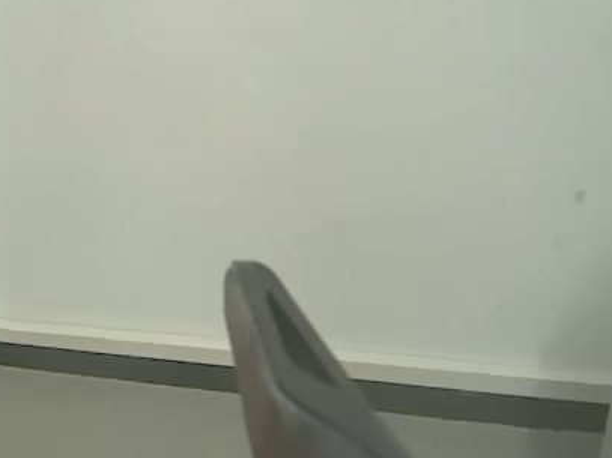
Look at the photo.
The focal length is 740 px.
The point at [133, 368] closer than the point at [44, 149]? no
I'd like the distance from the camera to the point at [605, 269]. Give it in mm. 685 mm
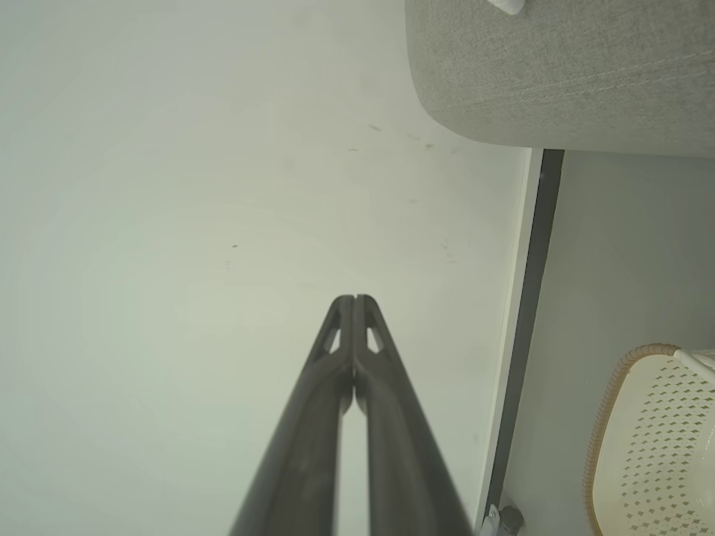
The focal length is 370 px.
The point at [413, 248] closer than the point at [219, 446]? yes
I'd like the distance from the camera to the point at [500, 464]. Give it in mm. 940 mm
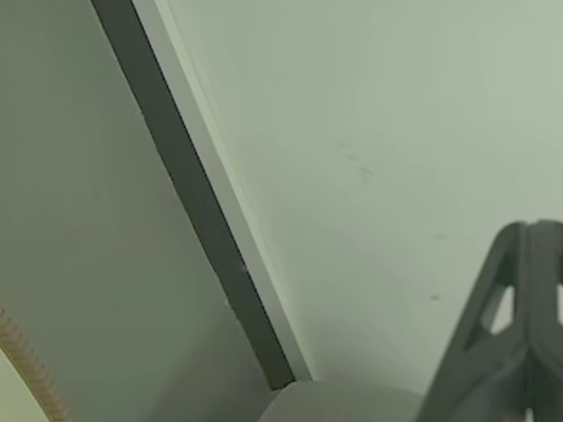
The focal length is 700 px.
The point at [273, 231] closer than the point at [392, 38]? no
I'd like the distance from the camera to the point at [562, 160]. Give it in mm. 651 mm
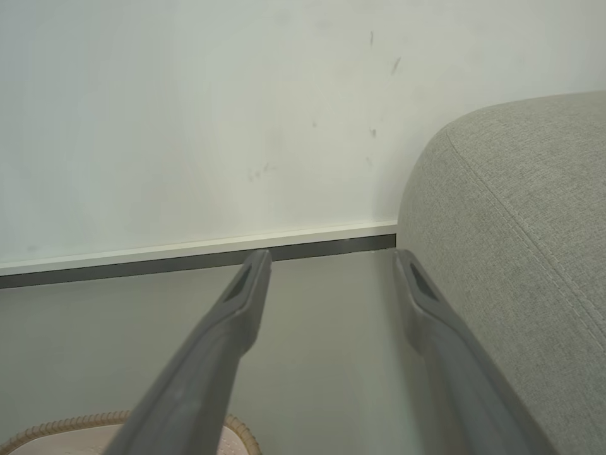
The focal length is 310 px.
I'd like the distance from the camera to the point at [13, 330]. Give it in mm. 654 mm
